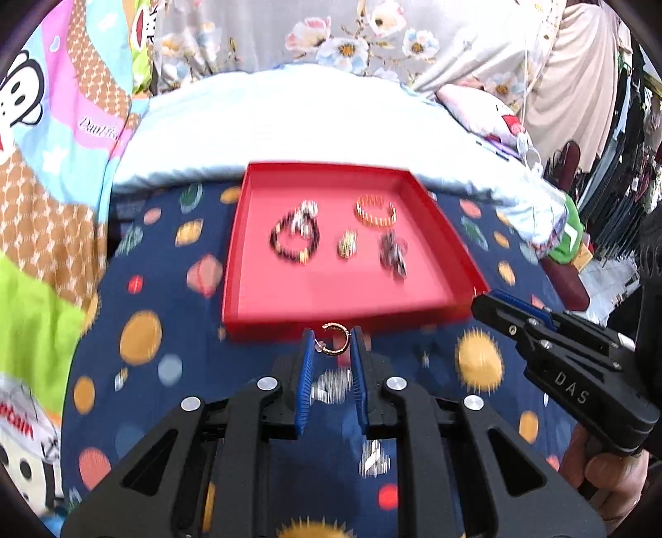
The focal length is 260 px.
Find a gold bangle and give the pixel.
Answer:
(375, 210)

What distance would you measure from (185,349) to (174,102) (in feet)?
2.484

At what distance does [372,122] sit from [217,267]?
517 millimetres

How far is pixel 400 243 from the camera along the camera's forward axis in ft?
1.034

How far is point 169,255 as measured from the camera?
0.833 ft

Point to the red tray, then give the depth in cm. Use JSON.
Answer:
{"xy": [257, 325], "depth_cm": 17.6}

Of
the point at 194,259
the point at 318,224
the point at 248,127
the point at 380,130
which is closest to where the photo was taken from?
the point at 194,259

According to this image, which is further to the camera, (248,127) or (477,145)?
(477,145)

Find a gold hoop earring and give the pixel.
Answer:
(336, 339)

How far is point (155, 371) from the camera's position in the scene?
16.9cm

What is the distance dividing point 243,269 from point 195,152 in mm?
243

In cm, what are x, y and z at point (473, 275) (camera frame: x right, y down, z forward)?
(15.0, 0.7, 23.9)

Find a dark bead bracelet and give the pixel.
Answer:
(295, 244)

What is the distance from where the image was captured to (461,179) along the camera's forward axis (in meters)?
0.430

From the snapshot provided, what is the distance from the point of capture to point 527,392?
19.6 centimetres

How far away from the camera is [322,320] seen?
179 millimetres

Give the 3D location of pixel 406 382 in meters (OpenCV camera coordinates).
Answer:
(0.025, 0.038, 0.076)

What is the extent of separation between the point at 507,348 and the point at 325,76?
3.465ft

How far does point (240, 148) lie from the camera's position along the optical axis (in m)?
0.360

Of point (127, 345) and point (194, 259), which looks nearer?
point (127, 345)

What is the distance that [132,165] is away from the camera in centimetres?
30.3
